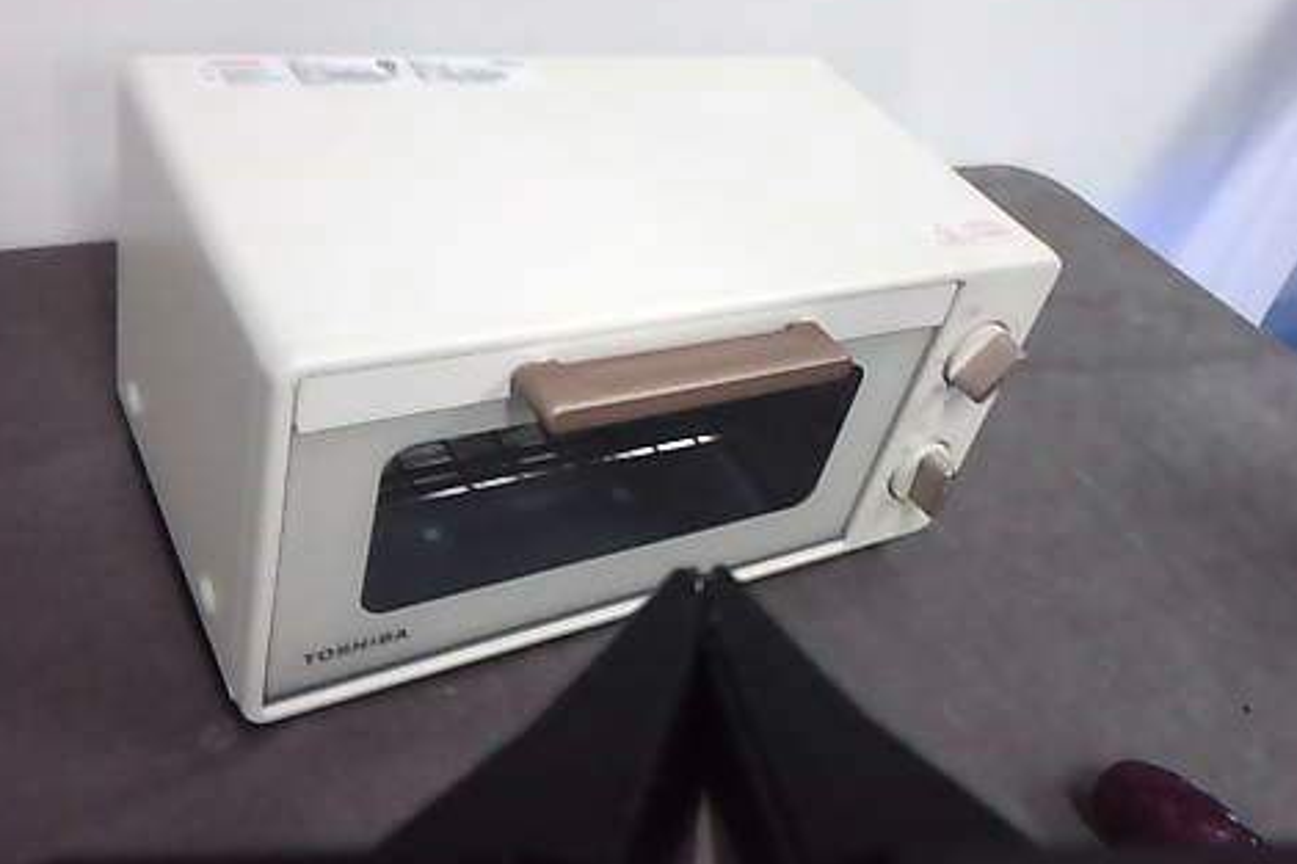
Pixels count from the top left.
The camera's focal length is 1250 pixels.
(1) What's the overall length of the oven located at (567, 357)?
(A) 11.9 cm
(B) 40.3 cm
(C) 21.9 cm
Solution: (B)
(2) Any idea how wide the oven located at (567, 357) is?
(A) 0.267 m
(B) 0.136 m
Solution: (A)
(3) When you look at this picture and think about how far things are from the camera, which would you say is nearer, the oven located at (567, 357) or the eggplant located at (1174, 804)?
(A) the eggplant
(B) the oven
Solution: (B)
